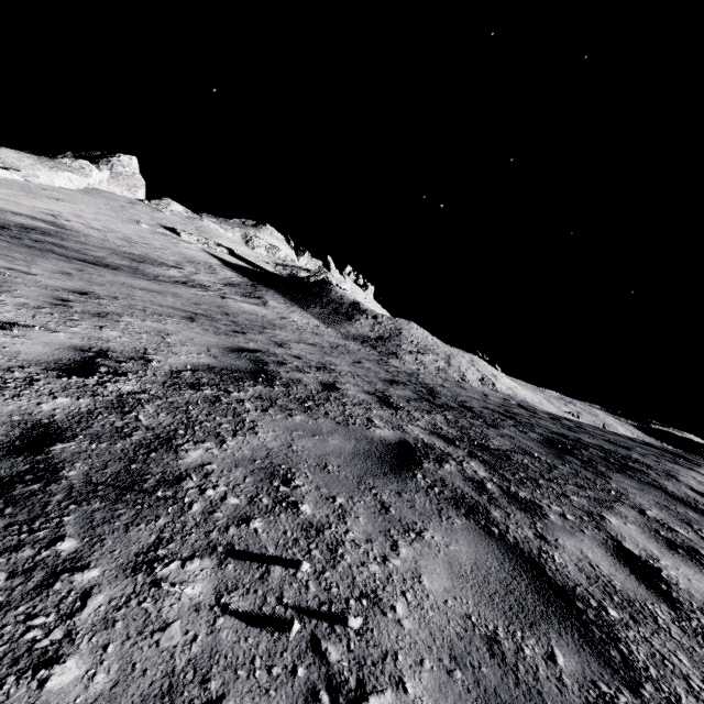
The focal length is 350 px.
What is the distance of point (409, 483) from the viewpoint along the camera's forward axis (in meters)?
2.87

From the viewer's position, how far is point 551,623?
1.76 meters

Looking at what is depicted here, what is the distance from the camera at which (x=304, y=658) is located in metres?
1.23

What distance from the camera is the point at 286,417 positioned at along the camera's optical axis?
3.59m

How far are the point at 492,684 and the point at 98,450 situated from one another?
2.29m

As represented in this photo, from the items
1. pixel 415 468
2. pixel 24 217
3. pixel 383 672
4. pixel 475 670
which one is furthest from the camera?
pixel 24 217

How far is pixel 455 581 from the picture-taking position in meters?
1.85

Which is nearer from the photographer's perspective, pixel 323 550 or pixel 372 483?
pixel 323 550

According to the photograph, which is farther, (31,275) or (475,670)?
(31,275)

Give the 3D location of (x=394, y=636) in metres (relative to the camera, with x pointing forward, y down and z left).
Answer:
(1.42, 1.14, -0.17)

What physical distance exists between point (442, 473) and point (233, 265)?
114ft

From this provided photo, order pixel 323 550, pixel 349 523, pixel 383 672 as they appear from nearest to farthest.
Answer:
1. pixel 383 672
2. pixel 323 550
3. pixel 349 523

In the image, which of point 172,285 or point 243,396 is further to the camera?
point 172,285

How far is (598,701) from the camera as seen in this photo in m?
1.41

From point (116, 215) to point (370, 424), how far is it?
3538 centimetres

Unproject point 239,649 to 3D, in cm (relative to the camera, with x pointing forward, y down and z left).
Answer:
(120, 101, 38)

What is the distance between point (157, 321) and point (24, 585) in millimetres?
5646

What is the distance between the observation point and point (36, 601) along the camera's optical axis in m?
1.17

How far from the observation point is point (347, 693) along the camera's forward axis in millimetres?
1155

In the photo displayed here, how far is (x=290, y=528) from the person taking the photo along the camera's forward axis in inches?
74.5

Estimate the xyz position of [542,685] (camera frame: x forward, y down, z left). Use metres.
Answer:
(1.40, 1.33, -0.76)

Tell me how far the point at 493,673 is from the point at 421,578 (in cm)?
47

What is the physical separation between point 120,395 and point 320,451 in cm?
175
